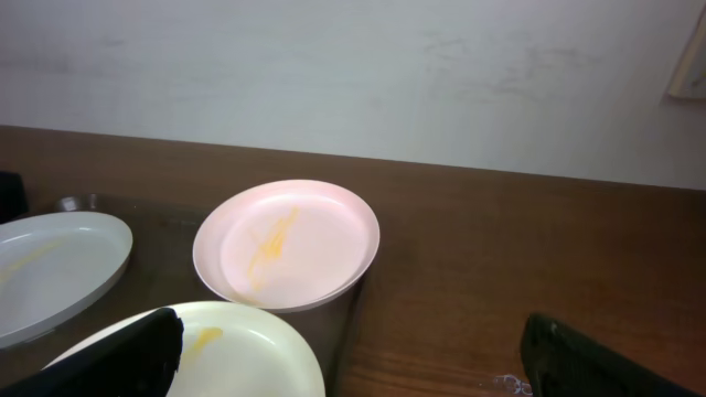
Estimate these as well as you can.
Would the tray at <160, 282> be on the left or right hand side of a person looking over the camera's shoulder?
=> left
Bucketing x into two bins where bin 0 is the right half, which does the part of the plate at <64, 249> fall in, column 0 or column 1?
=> column 1
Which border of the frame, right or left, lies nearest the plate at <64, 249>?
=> left
